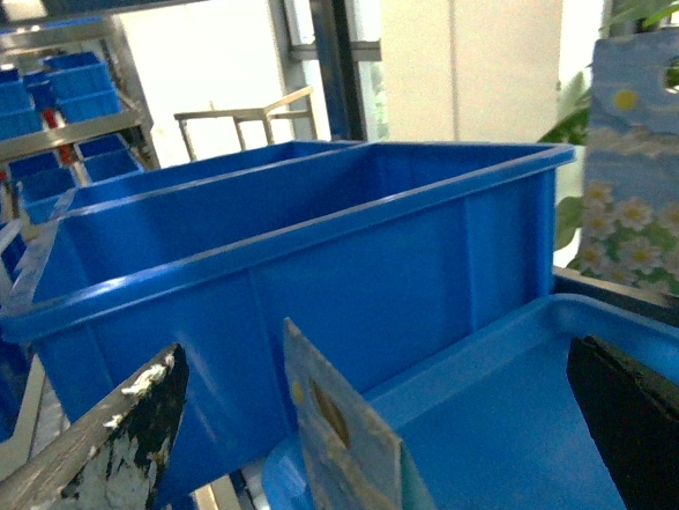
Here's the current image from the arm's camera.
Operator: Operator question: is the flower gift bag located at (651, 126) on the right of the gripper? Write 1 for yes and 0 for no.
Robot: 1
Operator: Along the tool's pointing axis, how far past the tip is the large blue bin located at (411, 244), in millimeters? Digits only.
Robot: 265
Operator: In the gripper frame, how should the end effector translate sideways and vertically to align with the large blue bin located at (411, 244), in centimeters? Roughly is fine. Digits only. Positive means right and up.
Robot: 5, -12
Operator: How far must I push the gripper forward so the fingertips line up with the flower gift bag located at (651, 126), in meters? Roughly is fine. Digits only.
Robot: 0.23
